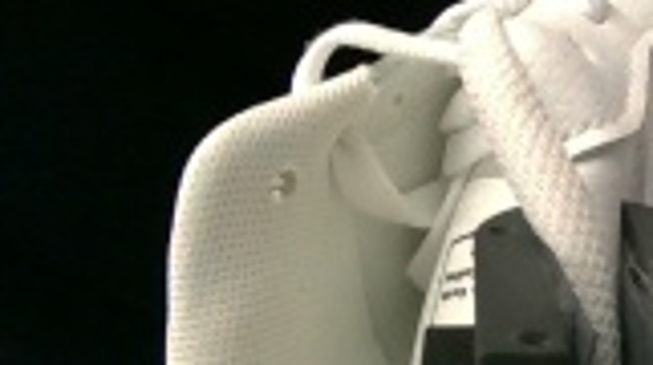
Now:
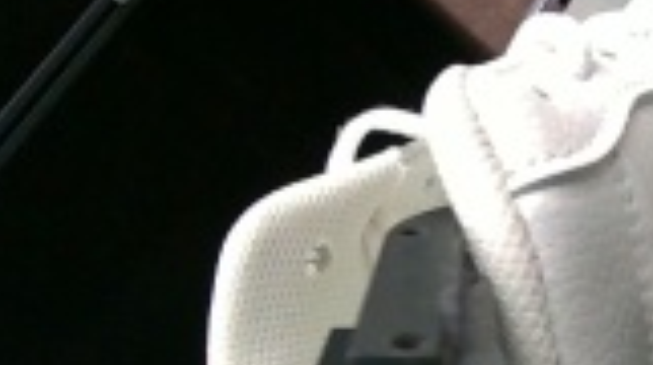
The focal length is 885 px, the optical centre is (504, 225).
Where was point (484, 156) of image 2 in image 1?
moved
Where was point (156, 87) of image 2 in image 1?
out of view
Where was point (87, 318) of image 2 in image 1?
out of view
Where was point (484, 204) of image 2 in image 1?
moved
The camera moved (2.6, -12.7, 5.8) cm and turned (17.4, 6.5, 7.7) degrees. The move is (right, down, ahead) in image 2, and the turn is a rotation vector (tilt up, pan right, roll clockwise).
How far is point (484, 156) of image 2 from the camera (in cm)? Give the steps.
Match in image 1: it moved, so can't triangulate
Depth by eye ≈ 10.6 cm
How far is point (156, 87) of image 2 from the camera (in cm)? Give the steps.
Match in image 1: out of view, so can't triangulate
Depth by eye ≈ 112.0 cm
